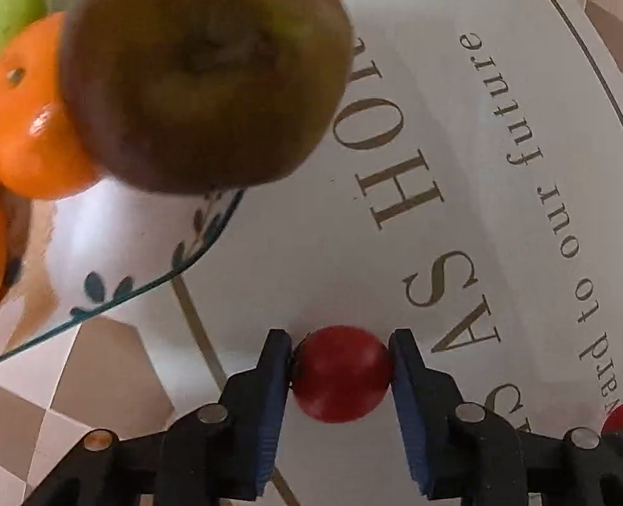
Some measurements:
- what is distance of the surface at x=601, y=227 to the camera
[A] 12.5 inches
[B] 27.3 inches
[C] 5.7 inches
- C
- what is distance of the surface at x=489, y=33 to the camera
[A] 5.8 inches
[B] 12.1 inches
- A
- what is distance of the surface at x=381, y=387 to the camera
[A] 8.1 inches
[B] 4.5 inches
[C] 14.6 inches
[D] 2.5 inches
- B
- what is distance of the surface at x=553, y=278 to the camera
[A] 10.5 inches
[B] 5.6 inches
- B
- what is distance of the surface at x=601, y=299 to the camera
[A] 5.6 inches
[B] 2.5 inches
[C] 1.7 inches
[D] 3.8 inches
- A
